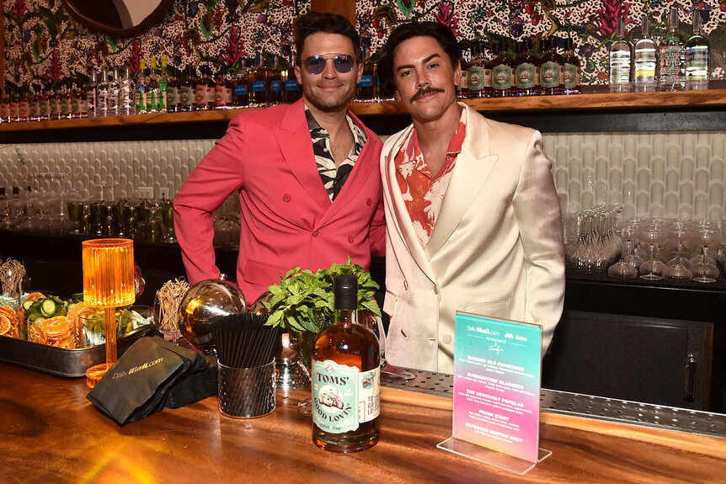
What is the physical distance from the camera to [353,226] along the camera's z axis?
2.52m

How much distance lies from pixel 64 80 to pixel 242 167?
3051mm

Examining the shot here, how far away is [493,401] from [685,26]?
267cm

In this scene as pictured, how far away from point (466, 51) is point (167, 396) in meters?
2.65

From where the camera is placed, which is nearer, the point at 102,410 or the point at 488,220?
the point at 102,410

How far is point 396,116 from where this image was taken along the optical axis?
11.5 feet

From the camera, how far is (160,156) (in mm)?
4703

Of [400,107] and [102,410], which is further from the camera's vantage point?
[400,107]

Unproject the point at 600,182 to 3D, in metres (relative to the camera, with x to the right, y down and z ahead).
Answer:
(1.15, -0.29, 3.34)

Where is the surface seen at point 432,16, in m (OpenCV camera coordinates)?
(0.36, -1.18, 3.62)

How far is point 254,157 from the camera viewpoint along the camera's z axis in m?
2.49

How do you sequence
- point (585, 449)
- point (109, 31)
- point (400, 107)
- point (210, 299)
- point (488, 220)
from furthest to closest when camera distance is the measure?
1. point (109, 31)
2. point (400, 107)
3. point (488, 220)
4. point (210, 299)
5. point (585, 449)

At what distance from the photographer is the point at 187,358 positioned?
4.27 feet

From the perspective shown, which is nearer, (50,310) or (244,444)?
(244,444)

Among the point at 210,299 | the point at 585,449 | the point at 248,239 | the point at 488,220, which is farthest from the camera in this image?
the point at 248,239

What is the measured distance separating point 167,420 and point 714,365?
7.45 feet

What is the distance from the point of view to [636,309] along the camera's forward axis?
2.80 m

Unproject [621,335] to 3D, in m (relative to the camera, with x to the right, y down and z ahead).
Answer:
(1.07, 0.38, 2.85)

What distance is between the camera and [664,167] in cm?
322

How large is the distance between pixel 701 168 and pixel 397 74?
5.62 feet

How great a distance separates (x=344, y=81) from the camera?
2.49 m

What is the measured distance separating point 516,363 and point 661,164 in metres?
2.53

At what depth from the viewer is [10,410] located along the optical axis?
1.30 metres
